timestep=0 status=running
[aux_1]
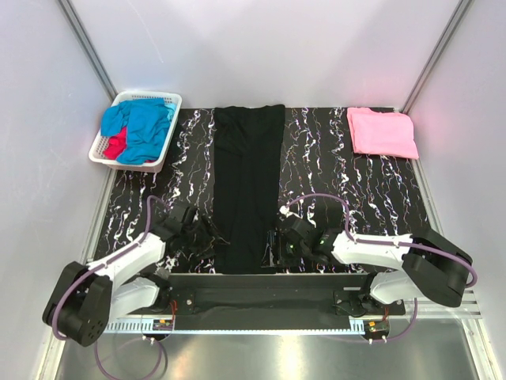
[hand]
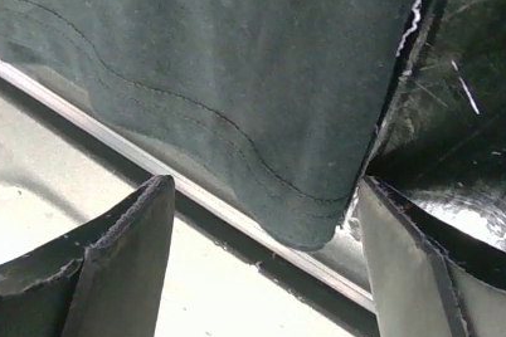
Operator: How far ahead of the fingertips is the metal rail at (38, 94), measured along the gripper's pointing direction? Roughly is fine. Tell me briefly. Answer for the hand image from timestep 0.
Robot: The axial distance from the jaws to the metal rail at (38, 94) is 0.09 meters.
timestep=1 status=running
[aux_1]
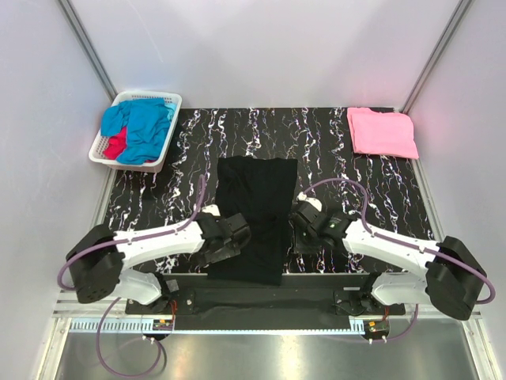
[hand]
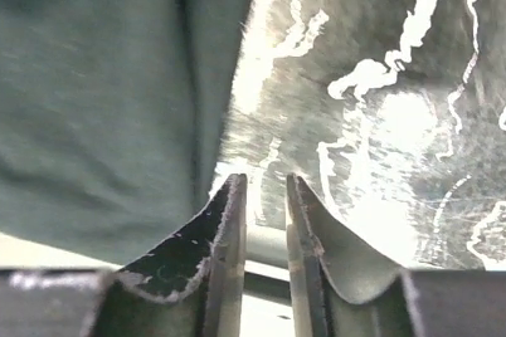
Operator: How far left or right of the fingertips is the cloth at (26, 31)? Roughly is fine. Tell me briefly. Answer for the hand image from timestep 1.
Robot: The off-center distance of the cloth at (26, 31) from the gripper centerline is 0.10 meters left.
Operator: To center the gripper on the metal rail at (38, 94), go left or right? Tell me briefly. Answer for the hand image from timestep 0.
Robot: With respect to the fingers, the metal rail at (38, 94) is located on the left.
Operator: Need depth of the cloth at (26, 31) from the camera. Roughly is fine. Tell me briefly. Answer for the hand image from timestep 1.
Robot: The z-distance from the camera to the cloth at (26, 31) is 0.20 meters.
